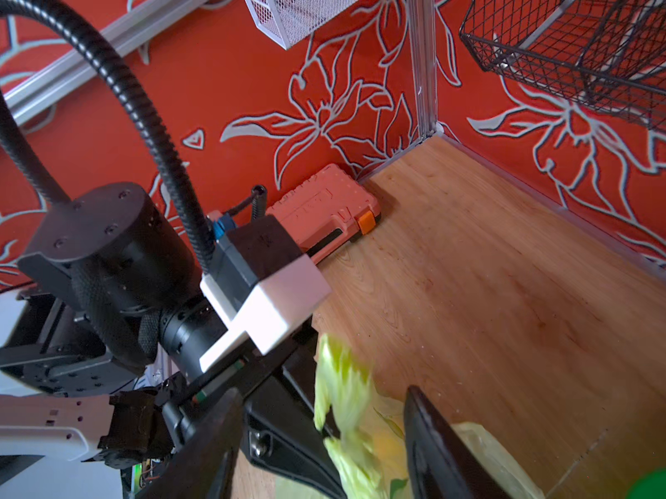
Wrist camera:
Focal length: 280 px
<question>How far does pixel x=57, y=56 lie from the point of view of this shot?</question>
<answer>36.3 cm</answer>
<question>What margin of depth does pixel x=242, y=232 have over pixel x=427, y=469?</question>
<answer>3.4 cm</answer>
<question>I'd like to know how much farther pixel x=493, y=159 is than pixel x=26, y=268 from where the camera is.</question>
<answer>45.2 cm</answer>
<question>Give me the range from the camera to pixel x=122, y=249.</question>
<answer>14.5 cm</answer>
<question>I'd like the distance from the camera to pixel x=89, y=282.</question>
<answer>13.9 cm</answer>
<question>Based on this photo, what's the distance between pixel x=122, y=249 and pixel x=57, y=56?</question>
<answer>42.3 cm</answer>
